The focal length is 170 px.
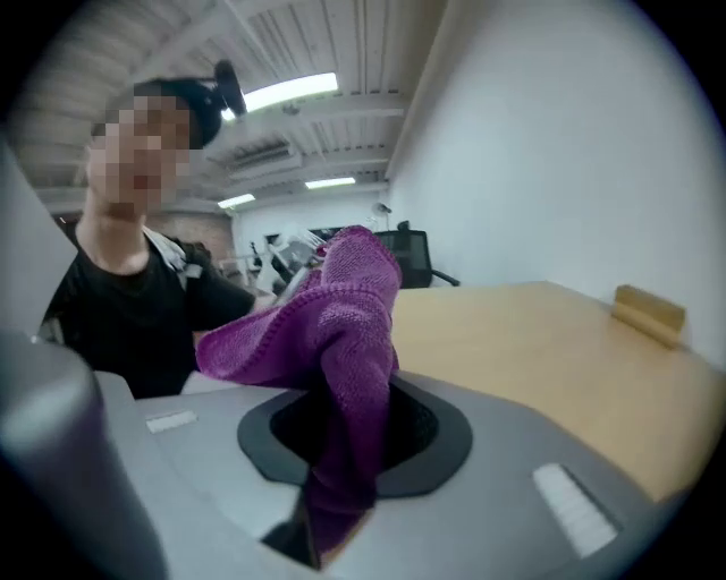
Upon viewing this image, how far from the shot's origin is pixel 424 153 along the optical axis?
155.2 centimetres

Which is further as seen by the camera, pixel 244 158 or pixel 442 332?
pixel 244 158

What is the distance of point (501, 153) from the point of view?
0.630 m

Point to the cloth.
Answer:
[352,330]

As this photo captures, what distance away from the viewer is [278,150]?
7.880 ft

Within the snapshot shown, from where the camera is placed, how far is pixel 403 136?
2.041 m

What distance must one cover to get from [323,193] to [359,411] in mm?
4422

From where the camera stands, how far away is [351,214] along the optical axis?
3.868 metres

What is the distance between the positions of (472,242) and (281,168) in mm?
3503

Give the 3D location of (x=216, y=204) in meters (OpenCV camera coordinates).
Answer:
(-3.633, -2.005, 3.332)

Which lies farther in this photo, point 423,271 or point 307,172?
point 307,172

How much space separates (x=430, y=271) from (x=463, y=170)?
2.611ft

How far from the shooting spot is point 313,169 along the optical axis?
3191 mm

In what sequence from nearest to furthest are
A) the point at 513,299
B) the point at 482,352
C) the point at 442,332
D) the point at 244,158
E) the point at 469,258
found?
the point at 482,352 < the point at 442,332 < the point at 513,299 < the point at 469,258 < the point at 244,158

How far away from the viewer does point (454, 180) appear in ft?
3.781

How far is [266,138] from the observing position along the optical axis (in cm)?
209.3

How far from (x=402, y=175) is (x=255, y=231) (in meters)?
3.565

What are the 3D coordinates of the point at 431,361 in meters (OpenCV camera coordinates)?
(0.113, 0.126, 0.256)
